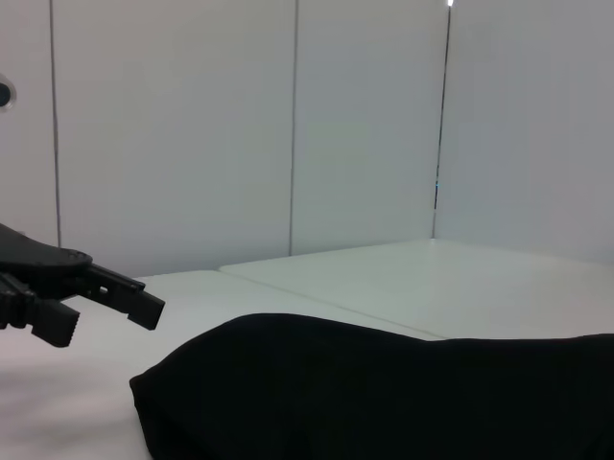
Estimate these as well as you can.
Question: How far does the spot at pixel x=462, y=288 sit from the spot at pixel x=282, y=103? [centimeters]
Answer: 46.2

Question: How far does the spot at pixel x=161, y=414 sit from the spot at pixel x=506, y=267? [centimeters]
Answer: 77.3

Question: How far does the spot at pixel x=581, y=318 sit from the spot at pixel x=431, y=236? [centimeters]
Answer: 64.3

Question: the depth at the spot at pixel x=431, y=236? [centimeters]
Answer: 135.4

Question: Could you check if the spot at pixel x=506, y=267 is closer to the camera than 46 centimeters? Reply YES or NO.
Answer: NO

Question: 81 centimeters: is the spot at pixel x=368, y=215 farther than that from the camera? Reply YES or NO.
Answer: YES

